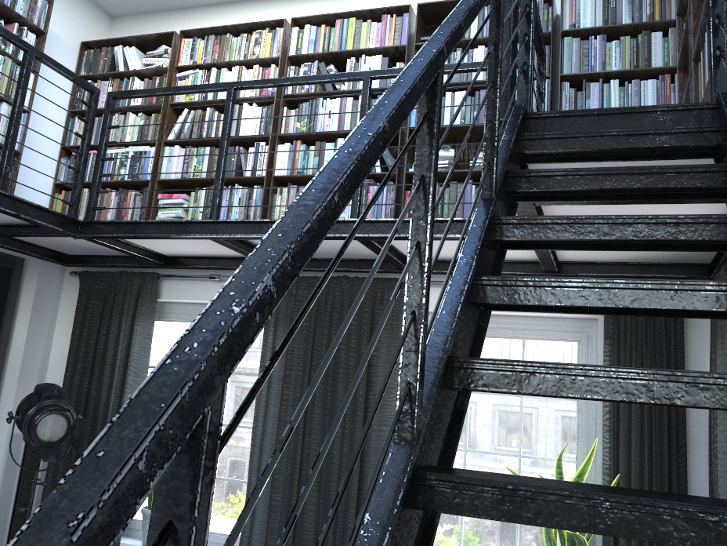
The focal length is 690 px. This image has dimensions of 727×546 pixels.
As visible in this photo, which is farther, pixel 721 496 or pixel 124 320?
pixel 124 320

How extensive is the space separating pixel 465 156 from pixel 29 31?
9.98 ft

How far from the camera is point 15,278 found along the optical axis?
196 inches

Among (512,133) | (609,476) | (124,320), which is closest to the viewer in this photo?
(512,133)

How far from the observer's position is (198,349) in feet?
1.57

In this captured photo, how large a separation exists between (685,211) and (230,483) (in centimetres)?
328

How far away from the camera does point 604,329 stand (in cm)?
384

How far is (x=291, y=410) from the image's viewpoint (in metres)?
4.34

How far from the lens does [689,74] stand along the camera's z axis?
2.69 meters

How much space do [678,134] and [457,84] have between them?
2.51 m

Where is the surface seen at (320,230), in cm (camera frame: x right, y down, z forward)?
(-4, -4, 64)

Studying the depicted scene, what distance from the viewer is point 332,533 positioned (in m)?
4.08

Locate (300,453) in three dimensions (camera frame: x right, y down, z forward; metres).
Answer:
(-0.38, 1.08, 4.24)

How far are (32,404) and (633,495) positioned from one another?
13.1ft

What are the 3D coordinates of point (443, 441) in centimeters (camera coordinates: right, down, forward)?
(14, 28, 119)

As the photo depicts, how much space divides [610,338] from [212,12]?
12.4 feet

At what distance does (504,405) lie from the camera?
416cm

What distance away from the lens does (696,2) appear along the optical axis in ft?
8.67

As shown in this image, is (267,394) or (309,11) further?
(309,11)

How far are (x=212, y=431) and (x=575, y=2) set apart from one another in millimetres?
4211

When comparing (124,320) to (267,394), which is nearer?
(267,394)

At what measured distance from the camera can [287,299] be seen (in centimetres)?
450

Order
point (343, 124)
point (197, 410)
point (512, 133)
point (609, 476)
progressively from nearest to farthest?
1. point (197, 410)
2. point (512, 133)
3. point (609, 476)
4. point (343, 124)
